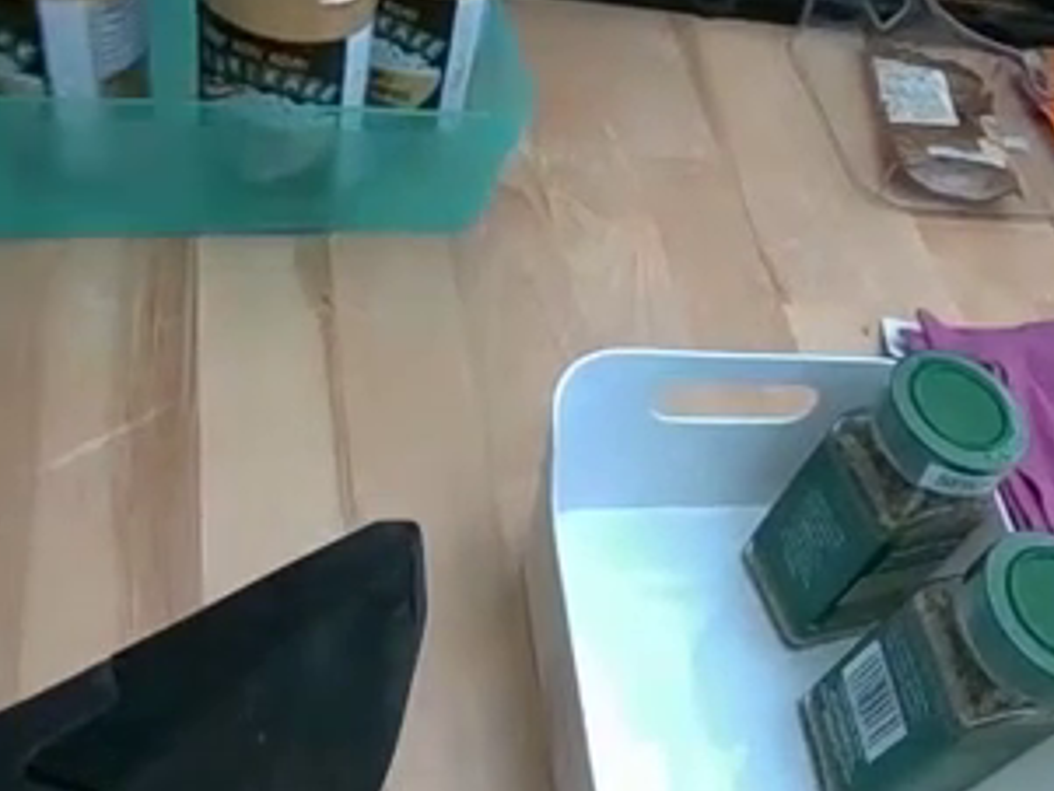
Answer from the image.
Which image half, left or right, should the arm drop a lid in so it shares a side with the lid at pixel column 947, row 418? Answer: right
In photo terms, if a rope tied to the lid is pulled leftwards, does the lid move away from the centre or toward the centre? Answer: toward the centre
